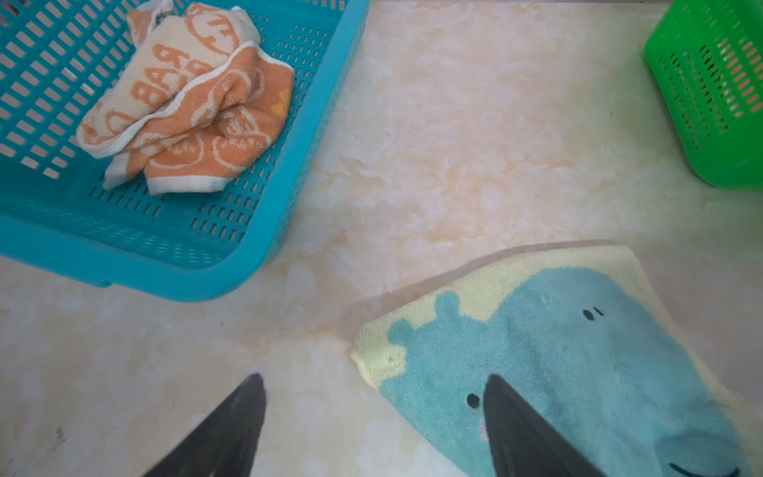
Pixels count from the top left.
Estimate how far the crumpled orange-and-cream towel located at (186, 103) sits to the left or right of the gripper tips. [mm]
154 left
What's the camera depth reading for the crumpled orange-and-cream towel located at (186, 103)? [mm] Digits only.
224
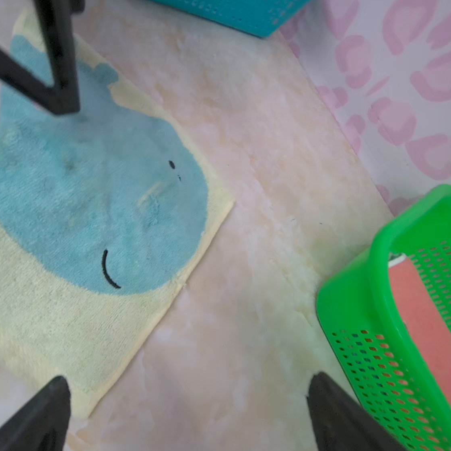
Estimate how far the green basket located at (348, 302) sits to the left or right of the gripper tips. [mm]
149 right
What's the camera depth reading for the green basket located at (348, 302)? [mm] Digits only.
247
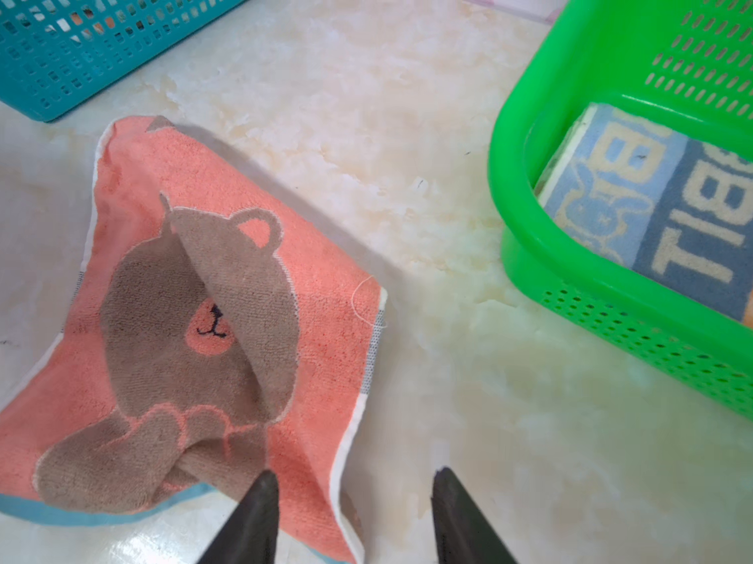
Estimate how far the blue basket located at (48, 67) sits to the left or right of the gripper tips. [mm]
249 left
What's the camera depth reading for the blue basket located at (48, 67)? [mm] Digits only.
278
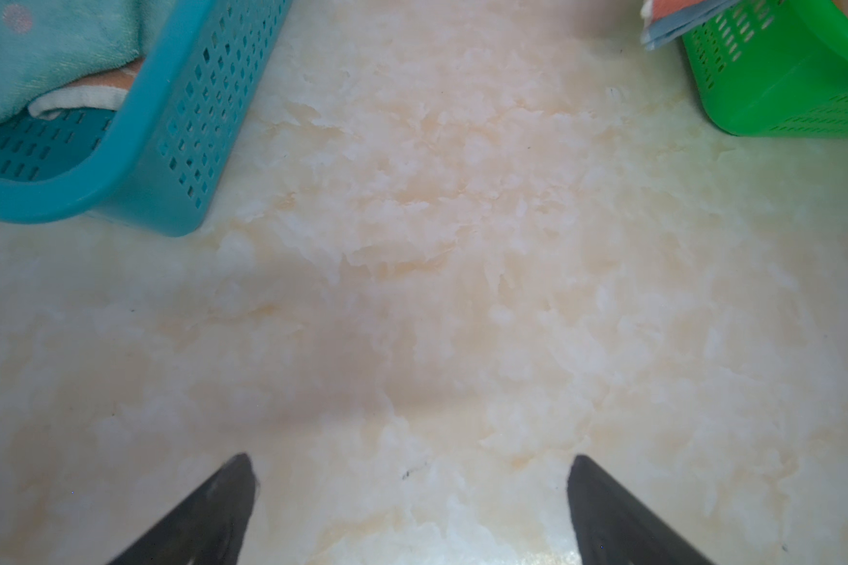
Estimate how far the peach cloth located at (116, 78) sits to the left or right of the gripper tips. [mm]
190 left
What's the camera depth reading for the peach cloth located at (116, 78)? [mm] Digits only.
214
